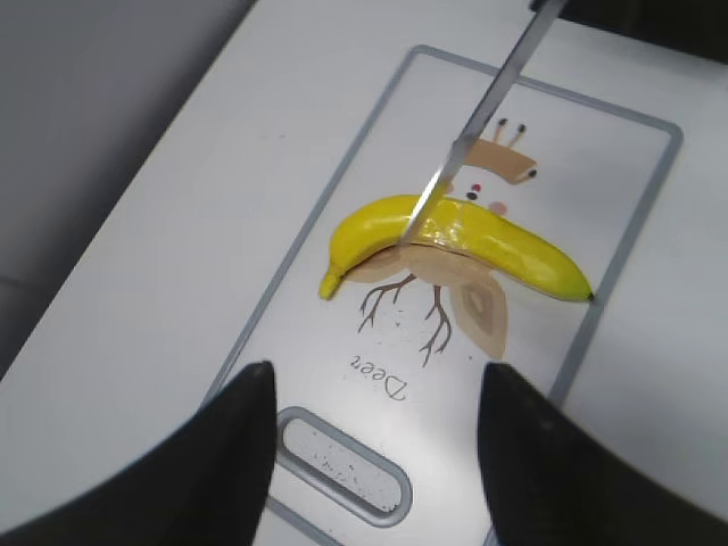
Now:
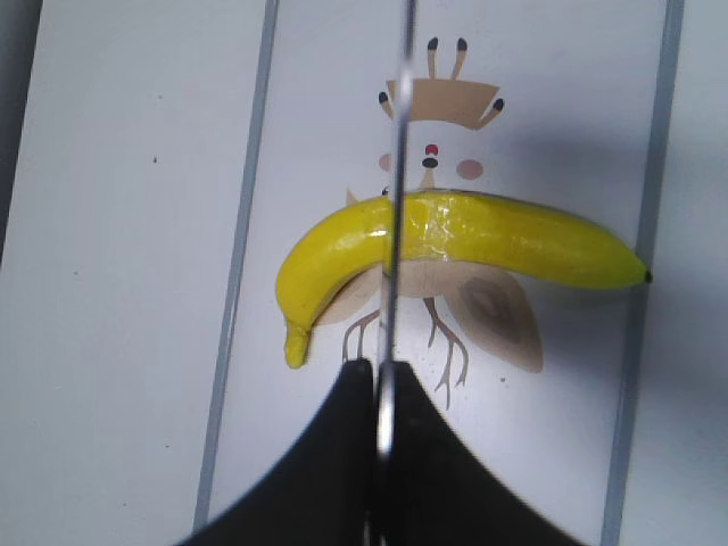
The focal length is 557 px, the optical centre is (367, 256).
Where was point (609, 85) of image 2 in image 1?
[609, 185]
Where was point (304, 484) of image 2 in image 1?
on the gripper
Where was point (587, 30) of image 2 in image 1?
[606, 146]
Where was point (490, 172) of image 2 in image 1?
[511, 214]
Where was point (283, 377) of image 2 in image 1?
[313, 304]
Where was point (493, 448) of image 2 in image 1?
[445, 406]
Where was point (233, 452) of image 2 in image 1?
[253, 350]
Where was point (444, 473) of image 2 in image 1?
on the gripper
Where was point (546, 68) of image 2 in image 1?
[571, 161]
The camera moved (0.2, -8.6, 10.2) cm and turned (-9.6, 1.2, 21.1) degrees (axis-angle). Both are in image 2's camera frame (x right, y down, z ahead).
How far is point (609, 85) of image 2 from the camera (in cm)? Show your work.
Match in image 1: (609, 185)
Lens distortion: small
With the camera's turn undone = (609, 185) rotated by (9.6, -1.2, -21.1) degrees = (546, 5)
Disparity in y = 5 - 85 = -80 px
Pixels from centre = 5 - 256 = -251 px
Depth = (focal length * move down - pixels from centre * move ahead) / disparity = (557 * (-8.6) - (-251) * 10.2) / (-80) = (-4790.2 - (-2560.2)) / (-80) = -2230 / (-80) = 27.9 cm
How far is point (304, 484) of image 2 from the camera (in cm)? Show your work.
Match in image 1: it moves with the camera, so can't triangulate
Estimated depth ~ 7.4 cm
